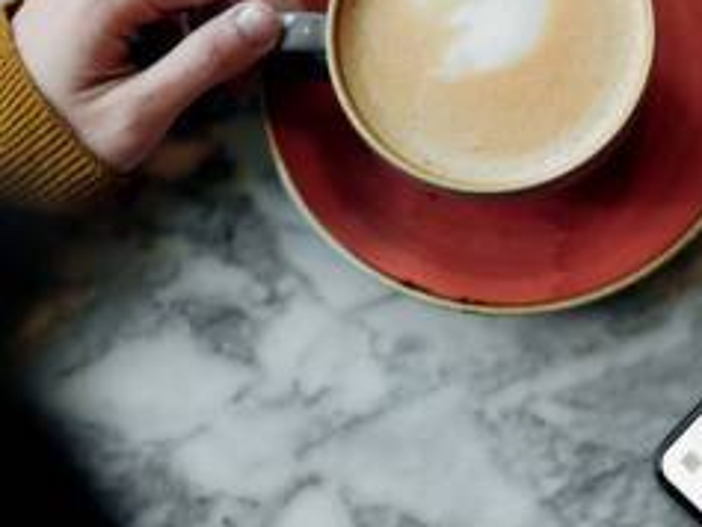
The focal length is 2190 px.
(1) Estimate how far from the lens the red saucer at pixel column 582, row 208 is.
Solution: 26.7 in
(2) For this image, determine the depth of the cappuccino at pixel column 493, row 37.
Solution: 25.9 in
